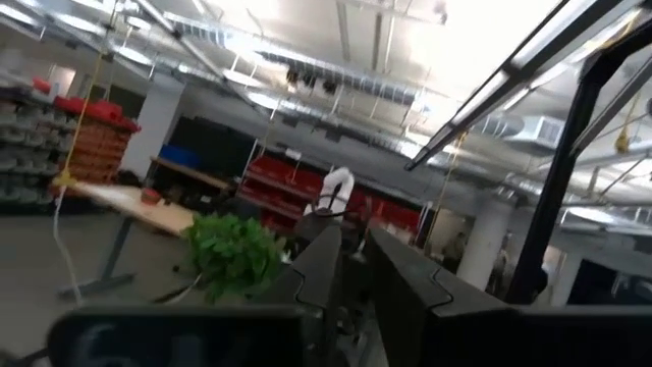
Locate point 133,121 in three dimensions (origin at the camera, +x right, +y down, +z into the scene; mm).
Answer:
(-2536, -846, 4273)

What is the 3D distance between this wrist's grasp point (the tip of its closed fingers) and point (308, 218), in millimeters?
451

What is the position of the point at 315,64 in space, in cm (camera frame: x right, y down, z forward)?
(-14.6, -136.4, 368.9)

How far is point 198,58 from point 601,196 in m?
5.391

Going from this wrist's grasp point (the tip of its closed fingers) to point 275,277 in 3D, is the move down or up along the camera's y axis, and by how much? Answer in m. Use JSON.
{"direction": "down", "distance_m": 0.173}

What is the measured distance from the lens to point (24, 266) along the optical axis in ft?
7.938

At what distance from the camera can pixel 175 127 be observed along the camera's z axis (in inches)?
183.16

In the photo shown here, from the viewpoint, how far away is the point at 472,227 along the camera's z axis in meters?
5.052

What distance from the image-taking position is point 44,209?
342.8 cm

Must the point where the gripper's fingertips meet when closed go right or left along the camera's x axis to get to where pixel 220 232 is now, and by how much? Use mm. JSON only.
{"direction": "left", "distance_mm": 225}

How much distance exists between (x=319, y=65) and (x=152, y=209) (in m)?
2.303

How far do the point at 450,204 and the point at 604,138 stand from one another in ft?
7.338

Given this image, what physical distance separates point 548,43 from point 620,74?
820mm

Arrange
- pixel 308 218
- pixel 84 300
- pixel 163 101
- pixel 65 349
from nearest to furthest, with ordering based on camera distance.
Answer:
pixel 65 349, pixel 308 218, pixel 84 300, pixel 163 101

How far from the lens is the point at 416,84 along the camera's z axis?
11.786ft

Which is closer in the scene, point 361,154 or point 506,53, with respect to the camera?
point 506,53

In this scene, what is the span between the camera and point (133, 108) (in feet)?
15.854

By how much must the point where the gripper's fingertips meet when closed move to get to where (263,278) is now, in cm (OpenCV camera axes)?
(-14.1, 16.7, 55.6)

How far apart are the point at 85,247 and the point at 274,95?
2.938 meters

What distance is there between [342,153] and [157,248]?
2.817 metres

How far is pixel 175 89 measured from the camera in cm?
486.7

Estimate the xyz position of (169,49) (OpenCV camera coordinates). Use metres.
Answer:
(-2.276, -1.967, 4.694)

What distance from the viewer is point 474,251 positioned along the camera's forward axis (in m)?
4.944

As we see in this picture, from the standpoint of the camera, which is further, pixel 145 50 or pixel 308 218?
pixel 145 50

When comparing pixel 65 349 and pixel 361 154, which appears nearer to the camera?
pixel 65 349

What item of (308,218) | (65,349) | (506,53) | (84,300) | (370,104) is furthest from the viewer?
(370,104)

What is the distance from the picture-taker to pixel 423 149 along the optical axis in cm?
430.3
